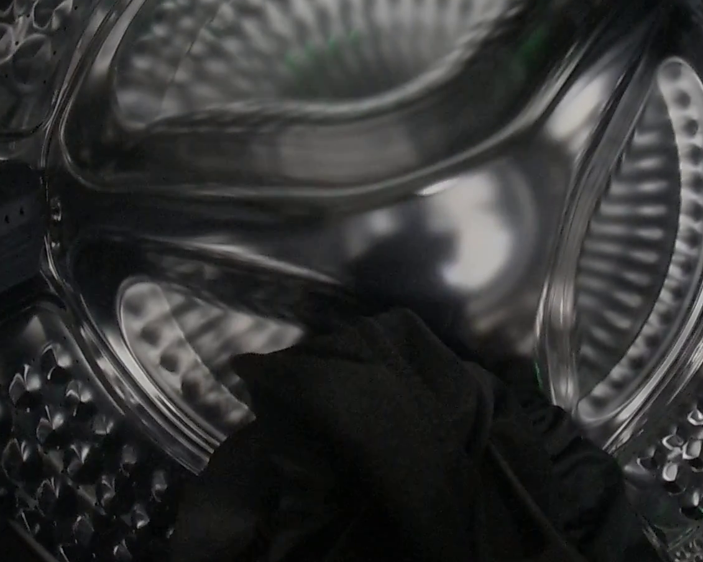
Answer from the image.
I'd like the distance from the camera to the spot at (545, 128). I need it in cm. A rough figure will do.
11 cm
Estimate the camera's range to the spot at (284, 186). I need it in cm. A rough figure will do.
14 cm
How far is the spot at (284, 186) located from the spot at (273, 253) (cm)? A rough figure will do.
3 cm
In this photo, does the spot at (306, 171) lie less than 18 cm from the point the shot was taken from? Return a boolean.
true
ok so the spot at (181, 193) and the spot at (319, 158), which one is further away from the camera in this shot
the spot at (181, 193)
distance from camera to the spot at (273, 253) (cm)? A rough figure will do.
15 cm
